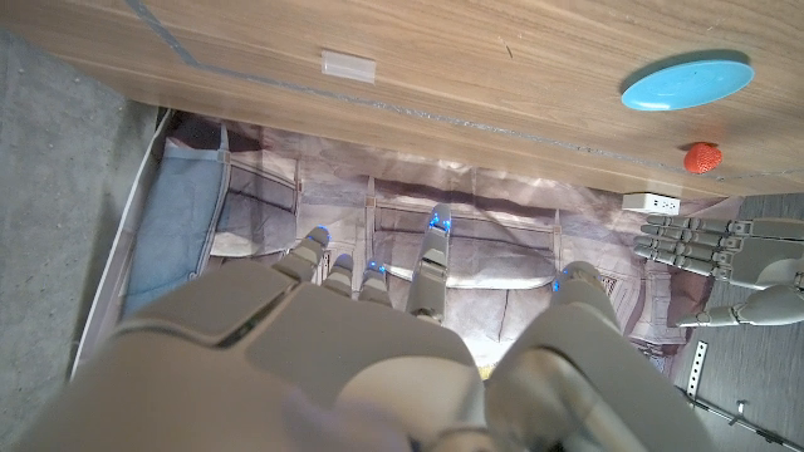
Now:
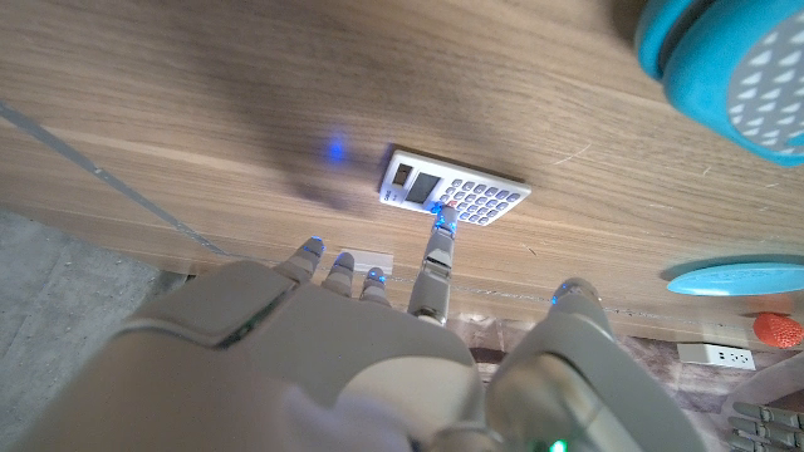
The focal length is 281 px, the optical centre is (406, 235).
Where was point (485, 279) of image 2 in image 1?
[464, 101]
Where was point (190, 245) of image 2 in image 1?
[156, 49]
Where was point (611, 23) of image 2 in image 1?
out of view
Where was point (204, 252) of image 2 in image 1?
[173, 63]
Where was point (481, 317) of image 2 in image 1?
[458, 164]
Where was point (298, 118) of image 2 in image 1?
out of view
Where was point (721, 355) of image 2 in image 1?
[655, 203]
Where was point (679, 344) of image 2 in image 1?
[625, 195]
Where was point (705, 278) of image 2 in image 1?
[655, 88]
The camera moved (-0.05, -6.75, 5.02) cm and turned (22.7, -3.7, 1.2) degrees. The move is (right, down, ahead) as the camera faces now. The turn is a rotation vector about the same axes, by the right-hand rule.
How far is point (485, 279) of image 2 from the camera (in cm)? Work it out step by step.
Match in image 1: (464, 101)
Lens distortion: small, but non-square pixels can throw off triangulation
Depth ≈ 38.2 cm
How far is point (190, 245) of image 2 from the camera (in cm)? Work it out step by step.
Match in image 1: (156, 49)
Lens distortion: small, but non-square pixels can throw off triangulation
Depth ≈ 38.9 cm
